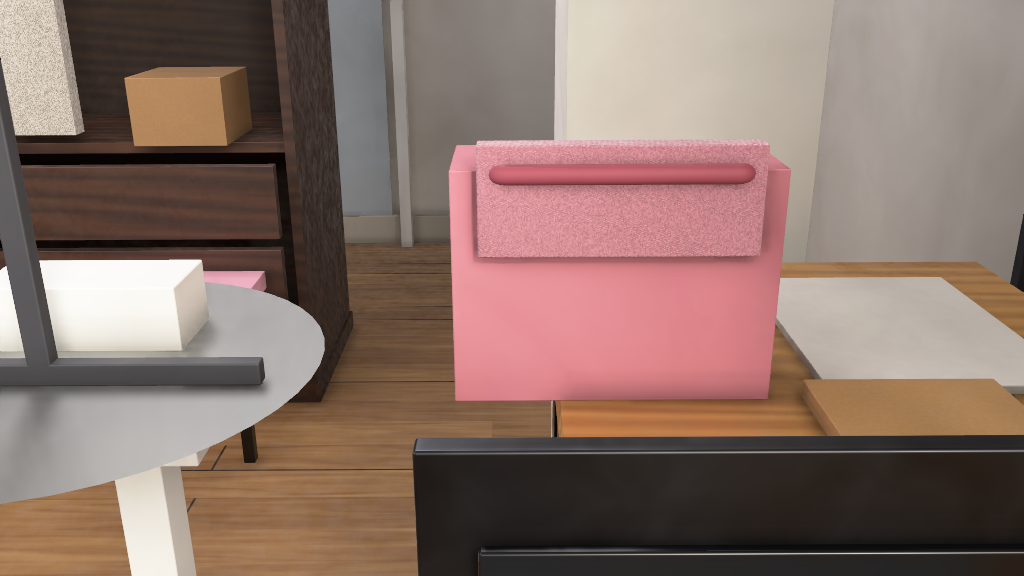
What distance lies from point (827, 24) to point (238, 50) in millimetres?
1991

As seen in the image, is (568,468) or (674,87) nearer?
(568,468)

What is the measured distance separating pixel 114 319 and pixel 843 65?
2.729m

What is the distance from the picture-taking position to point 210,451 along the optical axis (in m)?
2.451

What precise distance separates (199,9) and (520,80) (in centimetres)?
154.9

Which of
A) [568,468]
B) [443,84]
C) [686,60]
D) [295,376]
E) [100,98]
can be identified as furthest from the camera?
[443,84]

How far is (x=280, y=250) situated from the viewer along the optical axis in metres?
2.454

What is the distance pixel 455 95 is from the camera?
403.6 cm

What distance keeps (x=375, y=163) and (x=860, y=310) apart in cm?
311.4

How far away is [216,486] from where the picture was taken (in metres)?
2.288

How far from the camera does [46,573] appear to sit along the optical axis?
1.967 m

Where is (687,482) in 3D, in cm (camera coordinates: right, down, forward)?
(8.2, 9.1, 42.5)

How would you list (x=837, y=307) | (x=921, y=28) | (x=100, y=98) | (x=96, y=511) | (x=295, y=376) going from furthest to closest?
1. (x=100, y=98)
2. (x=921, y=28)
3. (x=96, y=511)
4. (x=837, y=307)
5. (x=295, y=376)

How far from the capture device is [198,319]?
2.810ft

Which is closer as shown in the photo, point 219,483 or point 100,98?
point 219,483

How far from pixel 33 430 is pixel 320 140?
2.184 meters

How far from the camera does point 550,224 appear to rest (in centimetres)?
95.0

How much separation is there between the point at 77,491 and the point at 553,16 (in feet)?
8.780

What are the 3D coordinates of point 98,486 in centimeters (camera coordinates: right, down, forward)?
(-104.4, 50.1, 229.1)

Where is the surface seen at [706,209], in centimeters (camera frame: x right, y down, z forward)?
(20.3, -8.2, 94.5)

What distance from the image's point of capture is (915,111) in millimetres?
2458

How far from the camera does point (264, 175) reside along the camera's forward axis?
7.818 ft

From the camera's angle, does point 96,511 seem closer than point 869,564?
No
